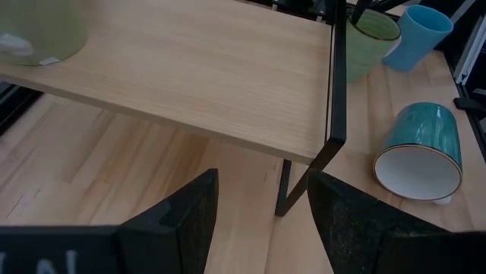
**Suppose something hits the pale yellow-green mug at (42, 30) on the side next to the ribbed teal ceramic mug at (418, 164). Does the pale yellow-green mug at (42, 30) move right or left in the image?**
Left.

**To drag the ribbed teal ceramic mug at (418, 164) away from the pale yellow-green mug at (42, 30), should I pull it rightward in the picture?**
Yes.

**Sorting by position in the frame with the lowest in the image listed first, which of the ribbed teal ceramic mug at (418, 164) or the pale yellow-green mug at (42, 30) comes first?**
The ribbed teal ceramic mug.

